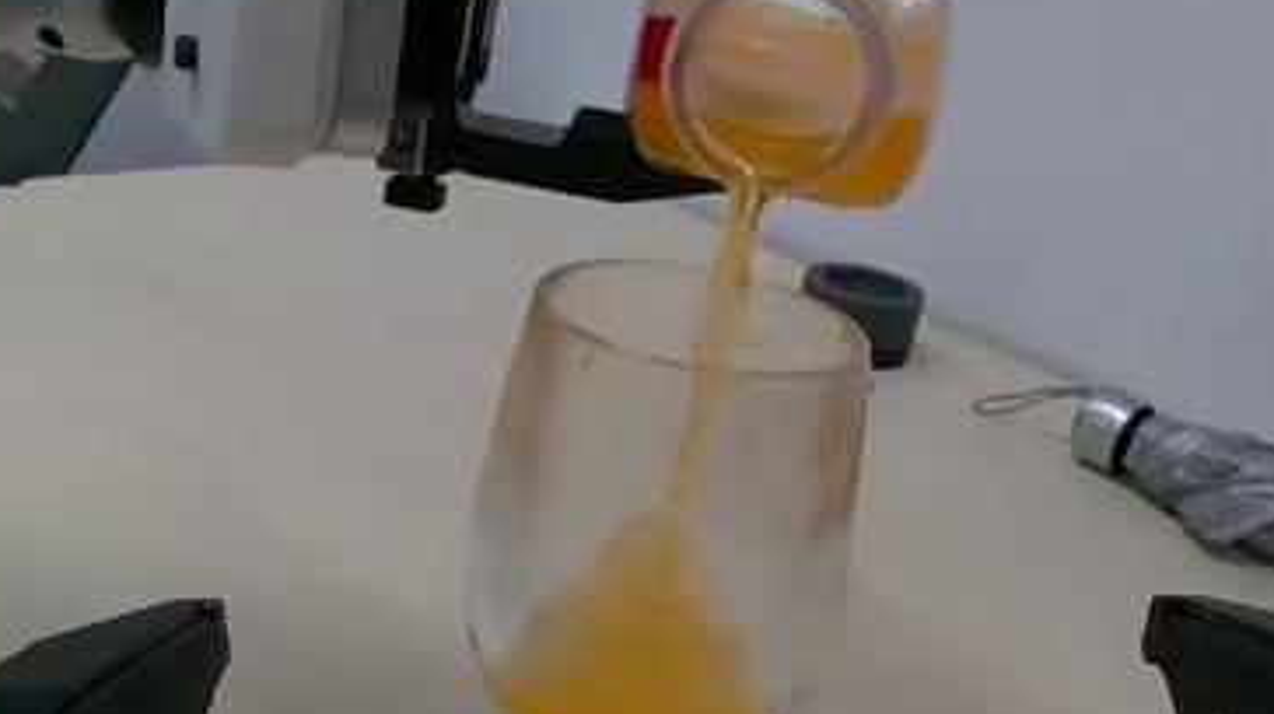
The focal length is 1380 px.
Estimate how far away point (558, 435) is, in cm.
23.1
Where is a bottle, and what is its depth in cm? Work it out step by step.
Pixel: (789, 57)
Endpoints: (643, 38), (941, 100)
Size in pixels = √((941 − 643)² + (100 − 38)²) = 304 px
Actual size ≈ 5.5 cm
Distance = focal length × actual size ÷ size in pixels = 1380 × 5.5 ÷ 304 = 25.0 cm
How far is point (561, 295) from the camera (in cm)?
23.7
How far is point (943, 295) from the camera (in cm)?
78.8
